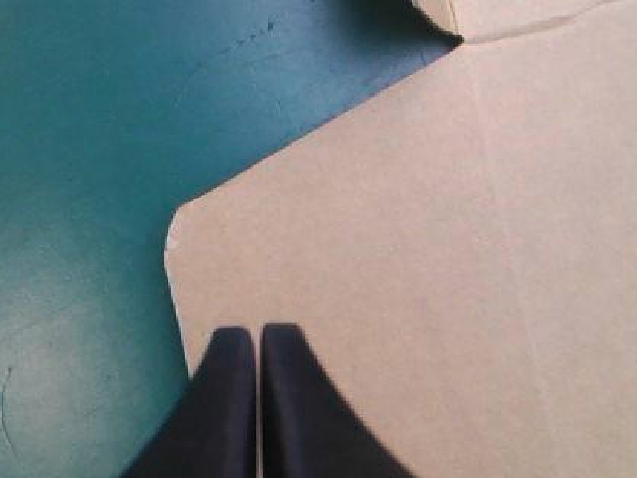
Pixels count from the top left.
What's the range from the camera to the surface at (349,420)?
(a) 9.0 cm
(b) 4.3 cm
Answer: a
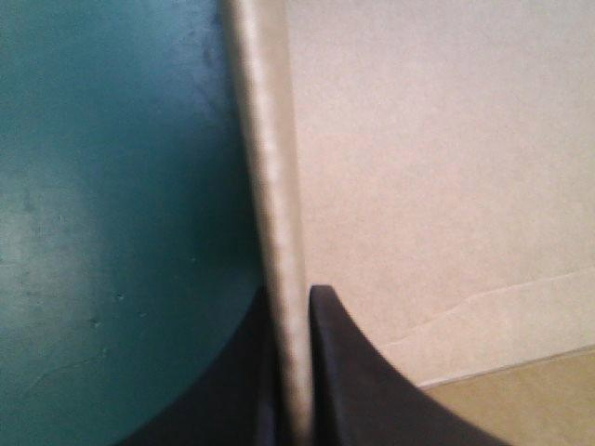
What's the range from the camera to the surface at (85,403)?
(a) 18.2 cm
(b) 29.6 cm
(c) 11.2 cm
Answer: a
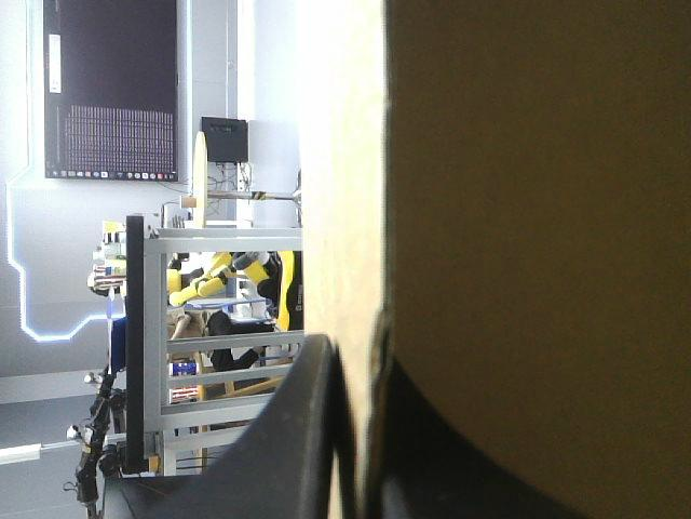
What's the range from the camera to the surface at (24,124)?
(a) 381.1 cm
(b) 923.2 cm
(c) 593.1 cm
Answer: a
